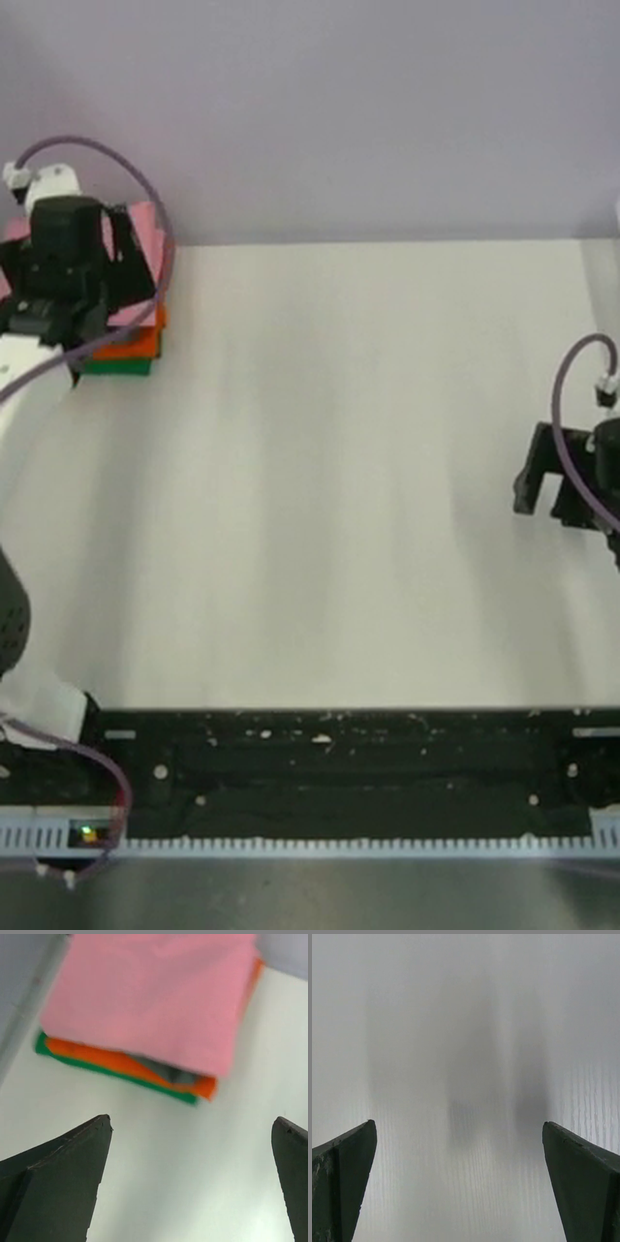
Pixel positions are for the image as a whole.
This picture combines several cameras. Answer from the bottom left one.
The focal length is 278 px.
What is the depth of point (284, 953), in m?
0.399
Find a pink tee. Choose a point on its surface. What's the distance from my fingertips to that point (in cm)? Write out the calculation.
Where the fingertips would meet: pixel (188, 1124), depth ≈ 14.9 cm
Pink tee: pixel (149, 998), depth ≈ 32.8 cm
Ahead = object depth − fingertip depth = 32.8 − 14.9 = 17.9 cm
Right of the fingertips ≈ -4.6 cm
Down from the fingertips ≈ -12.5 cm
Straight-line distance = √(ahead² + right² + down²) = √(17.9² + (-4.6)² + (-12.5)²) = 22.3 cm
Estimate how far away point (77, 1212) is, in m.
0.108
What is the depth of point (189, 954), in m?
0.337
